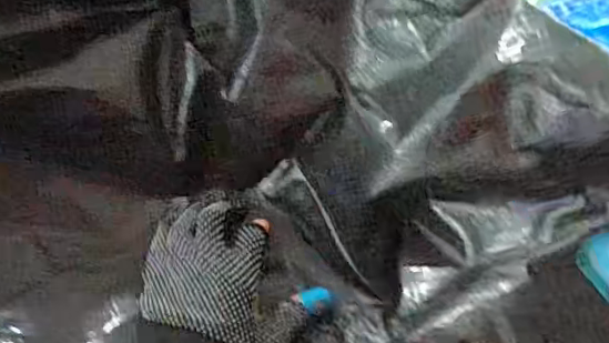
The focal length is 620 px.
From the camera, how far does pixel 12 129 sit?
417 mm

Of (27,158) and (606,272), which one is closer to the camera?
(606,272)

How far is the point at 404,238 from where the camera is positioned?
1.372 ft

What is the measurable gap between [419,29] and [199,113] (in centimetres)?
15.9

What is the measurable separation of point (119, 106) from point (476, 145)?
23.9 cm

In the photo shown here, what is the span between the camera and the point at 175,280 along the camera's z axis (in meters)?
0.406

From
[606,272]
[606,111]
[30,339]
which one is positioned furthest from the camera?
[30,339]

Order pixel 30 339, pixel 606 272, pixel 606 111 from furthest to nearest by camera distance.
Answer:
pixel 30 339 > pixel 606 111 > pixel 606 272

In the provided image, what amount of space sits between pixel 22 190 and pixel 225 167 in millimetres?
151

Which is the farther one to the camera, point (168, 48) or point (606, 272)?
point (168, 48)

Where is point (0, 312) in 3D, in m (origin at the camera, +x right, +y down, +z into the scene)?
(-0.215, 0.101, 0.413)

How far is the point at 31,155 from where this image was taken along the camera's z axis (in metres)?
0.424

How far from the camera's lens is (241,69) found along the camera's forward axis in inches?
16.94

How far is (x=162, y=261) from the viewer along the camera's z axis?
412 mm

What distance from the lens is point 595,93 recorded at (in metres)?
0.334

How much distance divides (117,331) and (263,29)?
230 millimetres

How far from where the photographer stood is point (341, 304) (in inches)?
17.53

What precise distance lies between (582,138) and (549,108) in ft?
0.068

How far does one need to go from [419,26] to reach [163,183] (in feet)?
0.676

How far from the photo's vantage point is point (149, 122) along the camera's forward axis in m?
0.444

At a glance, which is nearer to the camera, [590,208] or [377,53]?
[590,208]

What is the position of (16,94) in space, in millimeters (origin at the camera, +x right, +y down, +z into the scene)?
(-205, -55, 414)

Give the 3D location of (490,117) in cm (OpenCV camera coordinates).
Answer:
(9.6, -3.0, 36.2)
